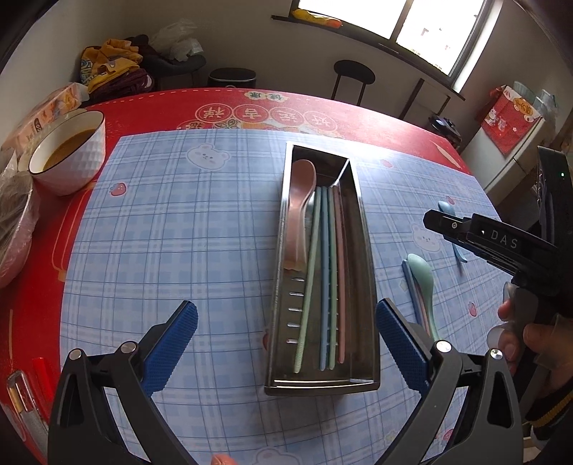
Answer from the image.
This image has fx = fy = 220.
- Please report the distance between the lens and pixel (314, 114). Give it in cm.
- About 42.8 cm.
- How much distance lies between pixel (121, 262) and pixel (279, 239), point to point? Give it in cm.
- 17.1 cm or so.
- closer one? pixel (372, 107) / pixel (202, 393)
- Pixel (202, 393) is nearer the lens.
